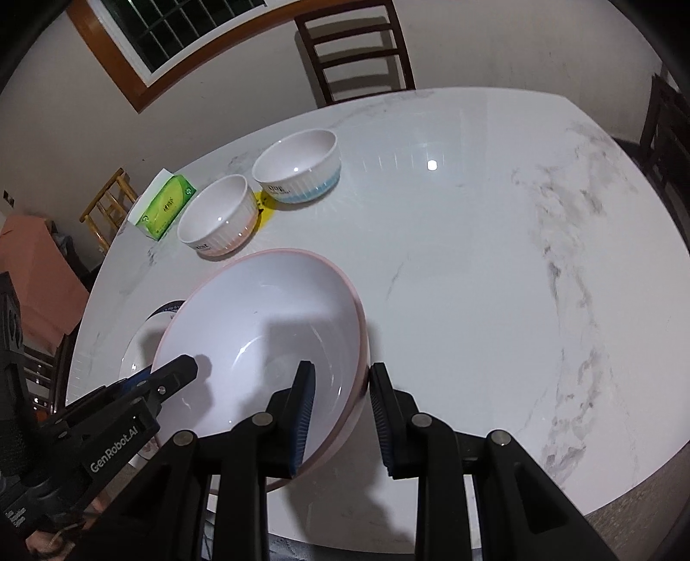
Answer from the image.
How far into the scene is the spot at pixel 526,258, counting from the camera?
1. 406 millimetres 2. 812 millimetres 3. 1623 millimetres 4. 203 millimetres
4
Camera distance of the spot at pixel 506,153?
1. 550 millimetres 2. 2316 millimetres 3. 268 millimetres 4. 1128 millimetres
3
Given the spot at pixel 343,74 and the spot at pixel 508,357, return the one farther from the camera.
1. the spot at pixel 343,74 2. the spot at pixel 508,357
1
